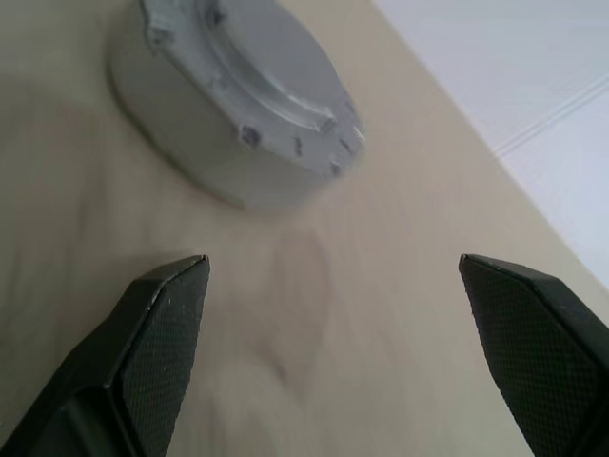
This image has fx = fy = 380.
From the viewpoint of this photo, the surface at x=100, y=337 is 6.2 cm away.
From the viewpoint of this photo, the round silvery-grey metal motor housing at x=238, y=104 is 10.5 cm away.
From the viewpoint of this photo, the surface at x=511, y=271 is 8.0 cm away.
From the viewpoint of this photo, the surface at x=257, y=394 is 10.6 cm away.
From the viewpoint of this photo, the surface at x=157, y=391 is 6.8 cm away.
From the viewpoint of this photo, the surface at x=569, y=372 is 6.2 cm away.
